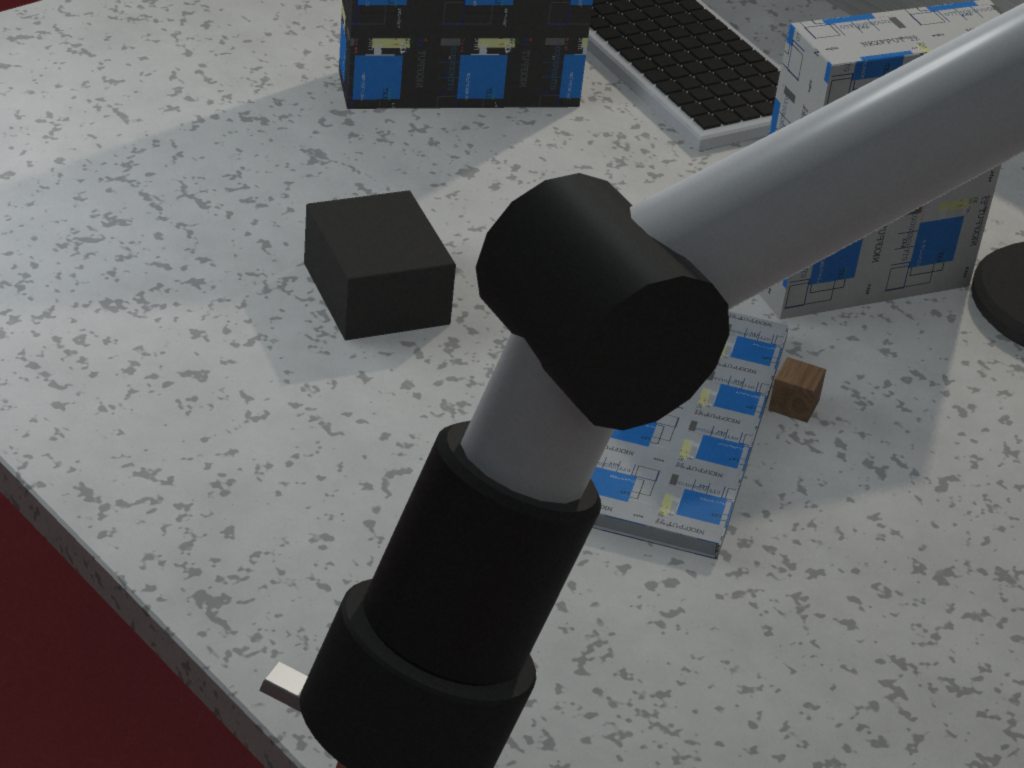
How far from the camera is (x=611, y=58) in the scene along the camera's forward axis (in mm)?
1832

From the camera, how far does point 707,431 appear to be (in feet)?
4.74

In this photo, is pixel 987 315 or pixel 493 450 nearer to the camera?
pixel 493 450

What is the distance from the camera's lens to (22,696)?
2.08 metres

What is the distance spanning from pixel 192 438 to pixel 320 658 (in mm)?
600

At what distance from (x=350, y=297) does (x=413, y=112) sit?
0.32m

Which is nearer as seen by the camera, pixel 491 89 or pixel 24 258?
pixel 24 258

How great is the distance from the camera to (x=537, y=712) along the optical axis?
4.091ft

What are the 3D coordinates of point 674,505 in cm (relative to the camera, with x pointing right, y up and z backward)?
(10.2, -7.6, -138.1)

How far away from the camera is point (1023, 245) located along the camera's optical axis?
1651mm

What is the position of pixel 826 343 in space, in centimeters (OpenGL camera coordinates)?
(22.2, 2.9, -155.8)

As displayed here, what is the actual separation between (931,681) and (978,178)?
428 mm

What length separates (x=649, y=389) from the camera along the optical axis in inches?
30.13

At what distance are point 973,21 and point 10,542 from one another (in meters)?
1.18

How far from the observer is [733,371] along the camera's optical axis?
4.918ft

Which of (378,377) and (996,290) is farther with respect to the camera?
(996,290)

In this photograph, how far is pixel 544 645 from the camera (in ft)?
4.23
